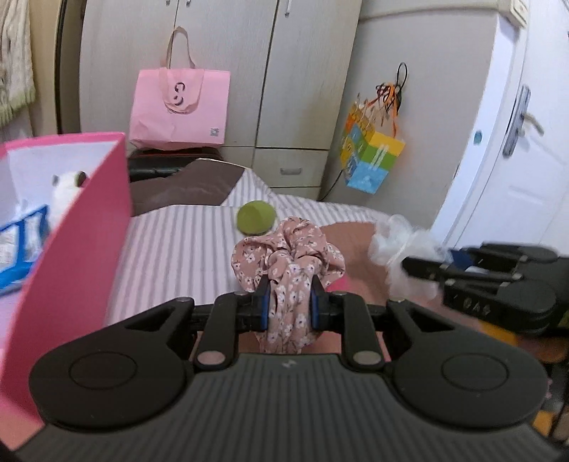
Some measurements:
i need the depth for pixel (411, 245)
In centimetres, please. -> Approximately 22.2 centimetres.
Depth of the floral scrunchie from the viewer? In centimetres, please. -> Maybe 15.2 centimetres.
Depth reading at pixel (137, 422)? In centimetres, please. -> Approximately 3.4 centimetres.
